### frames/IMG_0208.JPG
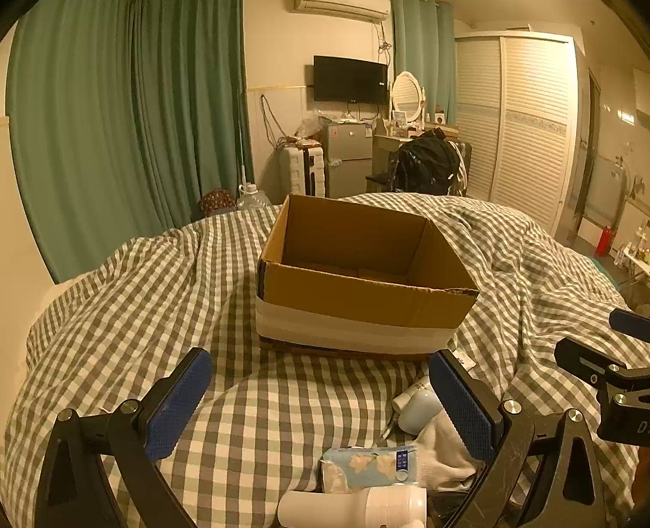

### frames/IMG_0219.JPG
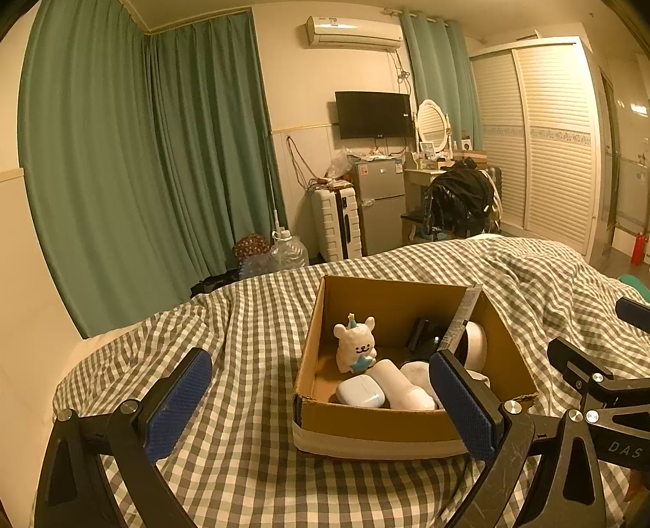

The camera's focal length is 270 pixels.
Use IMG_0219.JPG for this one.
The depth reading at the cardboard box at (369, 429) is 0.17 meters.
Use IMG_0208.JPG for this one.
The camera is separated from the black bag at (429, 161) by 1.37 meters.
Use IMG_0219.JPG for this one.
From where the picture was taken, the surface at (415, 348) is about 0.32 meters away.
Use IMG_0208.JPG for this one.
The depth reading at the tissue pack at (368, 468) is 0.15 meters.
